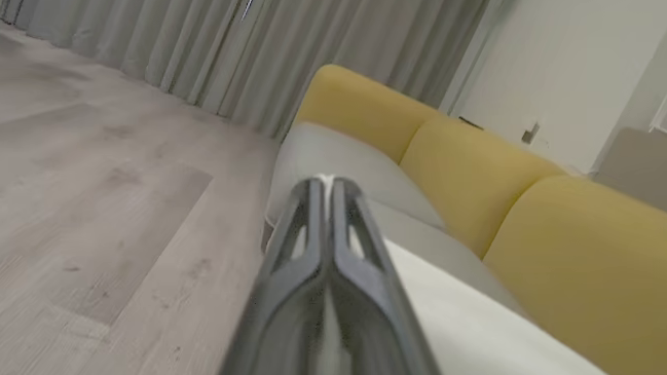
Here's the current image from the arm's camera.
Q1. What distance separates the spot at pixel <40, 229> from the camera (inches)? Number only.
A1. 48.0

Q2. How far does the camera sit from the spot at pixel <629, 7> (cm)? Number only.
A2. 185.9

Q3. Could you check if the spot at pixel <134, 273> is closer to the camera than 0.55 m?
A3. no

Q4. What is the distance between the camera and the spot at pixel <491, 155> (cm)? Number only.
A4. 177.1

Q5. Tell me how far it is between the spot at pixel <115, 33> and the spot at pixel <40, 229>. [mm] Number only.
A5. 2461

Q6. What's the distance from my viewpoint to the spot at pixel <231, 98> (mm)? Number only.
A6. 3443

